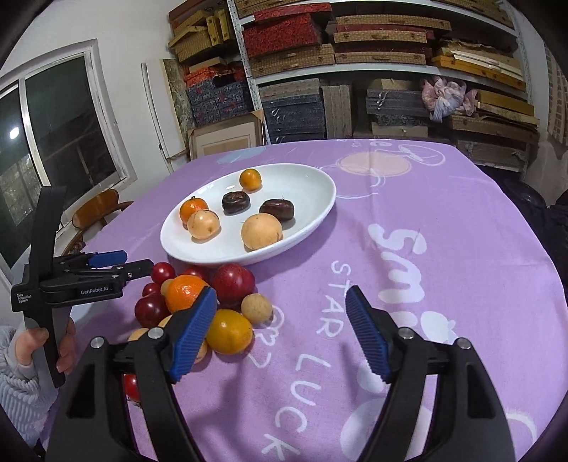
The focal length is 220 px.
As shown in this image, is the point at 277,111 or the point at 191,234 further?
the point at 277,111

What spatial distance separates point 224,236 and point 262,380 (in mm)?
195

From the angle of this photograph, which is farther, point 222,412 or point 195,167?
point 195,167

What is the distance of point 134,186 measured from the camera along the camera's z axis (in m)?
1.230

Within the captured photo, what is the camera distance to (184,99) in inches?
55.00

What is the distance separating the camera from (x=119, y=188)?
3.736 feet

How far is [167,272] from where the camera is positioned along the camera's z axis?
9.10 inches

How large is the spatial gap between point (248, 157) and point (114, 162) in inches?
46.41

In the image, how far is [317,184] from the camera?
321 millimetres

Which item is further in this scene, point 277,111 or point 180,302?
point 277,111

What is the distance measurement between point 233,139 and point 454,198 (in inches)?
54.72

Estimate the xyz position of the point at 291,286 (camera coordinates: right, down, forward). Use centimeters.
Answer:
(1.1, 5.2, 21.1)

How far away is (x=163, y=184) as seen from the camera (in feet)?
2.044

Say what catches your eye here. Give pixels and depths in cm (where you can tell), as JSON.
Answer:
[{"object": "white oval plate", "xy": [320, 199]}, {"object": "purple printed cloth", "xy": [444, 220], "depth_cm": 23.4}]

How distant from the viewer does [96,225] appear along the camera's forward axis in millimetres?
916

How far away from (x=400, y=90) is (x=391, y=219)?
1.157m

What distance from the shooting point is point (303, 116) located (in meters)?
1.233

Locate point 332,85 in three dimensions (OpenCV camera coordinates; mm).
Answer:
(328, -941, 1118)
